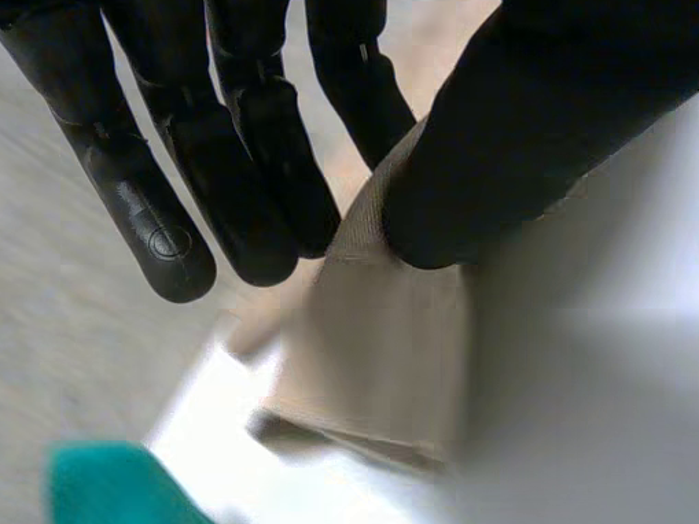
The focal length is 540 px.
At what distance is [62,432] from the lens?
1.838 feet

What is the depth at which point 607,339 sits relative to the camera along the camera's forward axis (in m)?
0.179

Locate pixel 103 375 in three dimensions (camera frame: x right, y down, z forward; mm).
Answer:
(-275, 127, 583)

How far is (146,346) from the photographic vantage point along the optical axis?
0.606m

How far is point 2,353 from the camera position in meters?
0.540

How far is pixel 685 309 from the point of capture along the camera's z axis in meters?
0.166

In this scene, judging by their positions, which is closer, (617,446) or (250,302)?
(617,446)

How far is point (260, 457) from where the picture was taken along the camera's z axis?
32.7 cm

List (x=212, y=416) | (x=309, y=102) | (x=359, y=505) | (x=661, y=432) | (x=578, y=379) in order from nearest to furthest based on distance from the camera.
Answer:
(x=661, y=432)
(x=578, y=379)
(x=359, y=505)
(x=212, y=416)
(x=309, y=102)

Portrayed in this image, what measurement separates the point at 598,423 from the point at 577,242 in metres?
0.082

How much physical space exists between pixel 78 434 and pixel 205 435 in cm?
22.3

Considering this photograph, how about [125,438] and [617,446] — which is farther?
[125,438]

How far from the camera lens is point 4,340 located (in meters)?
0.542

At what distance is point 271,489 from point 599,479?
7.58 inches

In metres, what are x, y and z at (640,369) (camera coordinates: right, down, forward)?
(0.087, 0.033, 0.163)

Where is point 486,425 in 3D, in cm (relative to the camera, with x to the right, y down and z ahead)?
(5.0, 6.0, 19.5)

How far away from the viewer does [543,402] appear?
7.17 inches

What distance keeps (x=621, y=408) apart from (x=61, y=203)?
1.919ft

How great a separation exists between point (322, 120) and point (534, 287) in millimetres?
554

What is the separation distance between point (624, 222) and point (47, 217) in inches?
22.19

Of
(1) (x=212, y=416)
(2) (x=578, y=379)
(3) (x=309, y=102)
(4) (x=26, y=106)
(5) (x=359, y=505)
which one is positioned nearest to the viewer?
(2) (x=578, y=379)

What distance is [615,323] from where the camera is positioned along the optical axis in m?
0.181

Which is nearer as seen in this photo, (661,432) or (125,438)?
(661,432)
